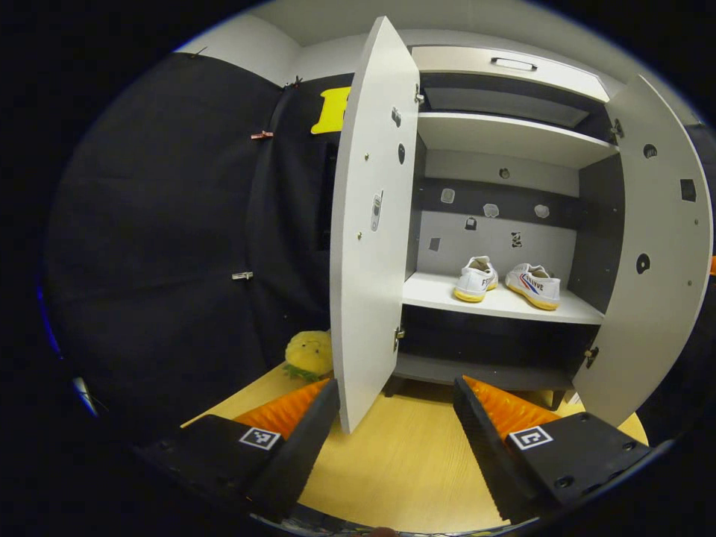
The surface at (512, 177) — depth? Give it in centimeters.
54.0
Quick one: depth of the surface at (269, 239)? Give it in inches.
37.8
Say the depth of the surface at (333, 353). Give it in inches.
10.2
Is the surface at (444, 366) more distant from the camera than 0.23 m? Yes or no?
yes
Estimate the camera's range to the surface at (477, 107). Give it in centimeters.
49.9
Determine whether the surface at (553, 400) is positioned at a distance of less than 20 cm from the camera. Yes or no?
no
